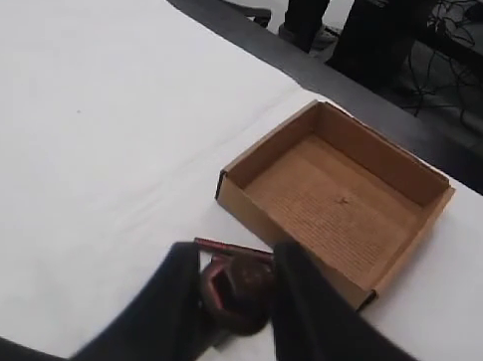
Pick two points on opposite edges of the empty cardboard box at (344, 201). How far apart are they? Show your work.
Actual size ~ 15.4 cm
Edge pixels: (260, 139), (412, 252)
Size in pixels = sqrt((412 - 260)**2 + (252 - 139)**2) = 189 px
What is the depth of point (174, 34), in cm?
59.6
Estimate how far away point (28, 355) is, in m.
0.166
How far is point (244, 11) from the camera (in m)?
1.919
